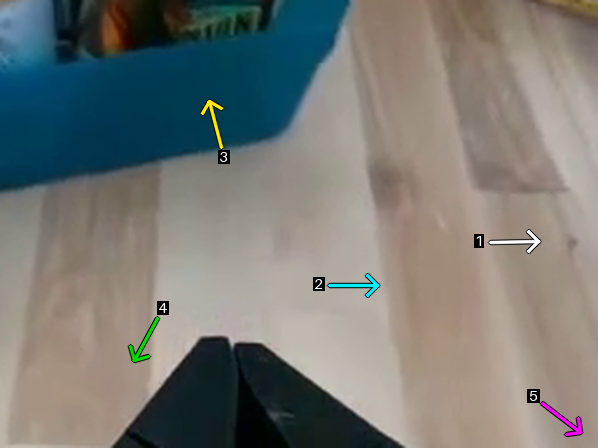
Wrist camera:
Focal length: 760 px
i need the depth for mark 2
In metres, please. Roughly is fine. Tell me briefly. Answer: I'd estimate 0.30 meters.
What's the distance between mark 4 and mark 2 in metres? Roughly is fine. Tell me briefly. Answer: About 0.10 meters apart.
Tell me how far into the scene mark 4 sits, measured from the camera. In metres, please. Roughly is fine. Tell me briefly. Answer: It's roughly 0.26 meters from the lens.
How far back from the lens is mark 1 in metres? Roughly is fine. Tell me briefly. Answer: Its depth is about 0.32 meters.
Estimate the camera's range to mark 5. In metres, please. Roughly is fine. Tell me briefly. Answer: The depth is 0.28 meters.
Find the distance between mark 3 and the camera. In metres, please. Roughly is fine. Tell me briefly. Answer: Its depth is about 0.29 meters.
